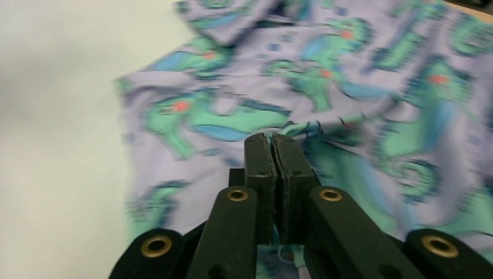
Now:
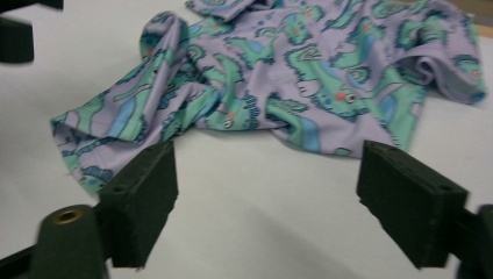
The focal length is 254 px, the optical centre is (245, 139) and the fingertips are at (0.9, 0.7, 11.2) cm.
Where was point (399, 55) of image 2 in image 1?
[491, 149]
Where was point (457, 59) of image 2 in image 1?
out of view
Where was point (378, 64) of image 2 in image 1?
[456, 173]
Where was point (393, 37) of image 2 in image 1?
[486, 104]
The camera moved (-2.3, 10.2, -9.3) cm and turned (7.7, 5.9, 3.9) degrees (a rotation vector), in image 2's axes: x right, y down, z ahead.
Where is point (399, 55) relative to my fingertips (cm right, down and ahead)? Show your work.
Same point in image 1: (491, 149)
Lens distortion: small
Without the rotation = (491, 149) rotated by (-7.7, -5.9, -3.9) degrees = (448, 166)
Disparity in y = 166 - 55 = 111 px
Pixels from centre = 166 - 139 = 27 px
Depth = (focal length × move down - pixels from centre × move ahead) / disparity = (254 × 10.2 - 27 × (-9.3)) / 111 = (2590.8 - (-251.1)) / 111 = 2841.9 / 111 = 25.6 cm
Right of the camera ≈ 15.6 cm
Down from the camera ≈ -8.6 cm
Offset = (right, down, depth) - fingertips = (15.6, -8.6, 25.6) - (0.9, 0.7, 11.2) = (14.7, -9.3, 14.4) cm
If I closed now, would that point be between the fingertips? no
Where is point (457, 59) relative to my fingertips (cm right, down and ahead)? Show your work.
Same point in image 1: out of view, so can't triangulate
Estimated depth ≈ 23.4 cm
Right of the camera ≈ 19.7 cm
Down from the camera ≈ -7.4 cm
Offset = (right, down, depth) - fingertips = (19.7, -7.4, 23.4) - (0.9, 0.7, 11.2) = (18.8, -8.1, 12.2) cm
If I closed now, would that point be between the fingertips? no
